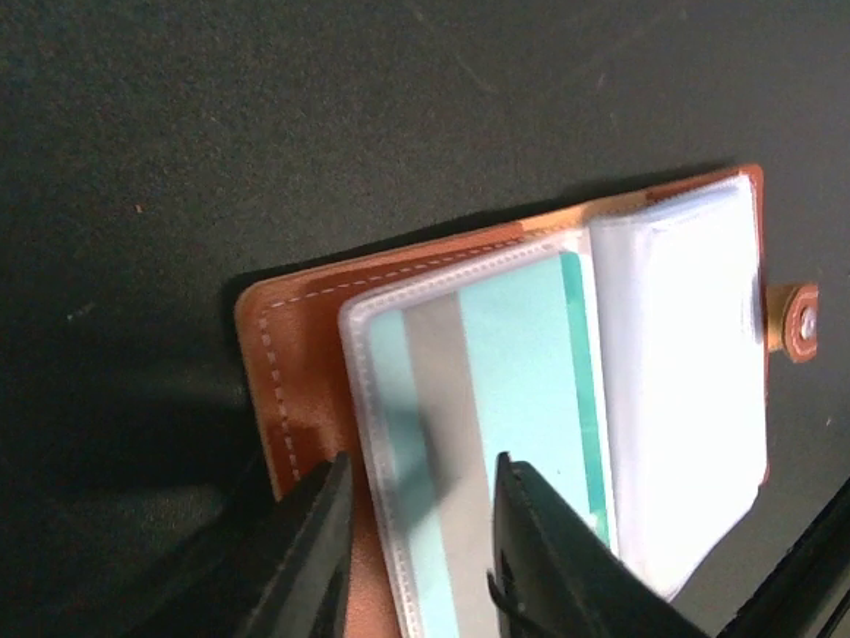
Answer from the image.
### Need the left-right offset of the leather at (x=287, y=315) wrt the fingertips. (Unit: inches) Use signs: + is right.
-0.8

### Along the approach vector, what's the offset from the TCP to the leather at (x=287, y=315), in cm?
0.6

